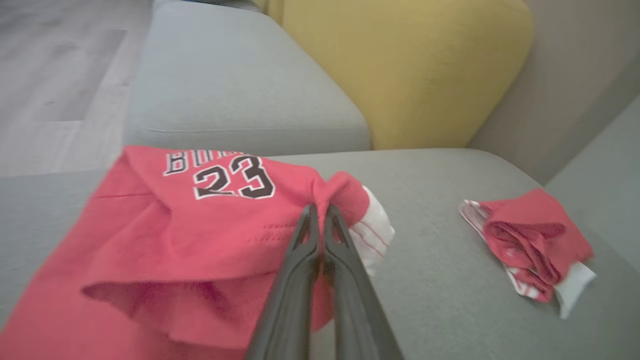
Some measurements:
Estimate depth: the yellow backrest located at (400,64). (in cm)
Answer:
58.5 centimetres.
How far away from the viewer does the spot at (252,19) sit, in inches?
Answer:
43.1 inches.
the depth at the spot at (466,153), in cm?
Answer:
58.3 centimetres.
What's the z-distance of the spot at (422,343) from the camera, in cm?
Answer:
22.6 centimetres.
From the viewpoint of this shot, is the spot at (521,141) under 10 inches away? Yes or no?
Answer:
No.
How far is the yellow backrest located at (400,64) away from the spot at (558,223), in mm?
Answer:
461 millimetres.
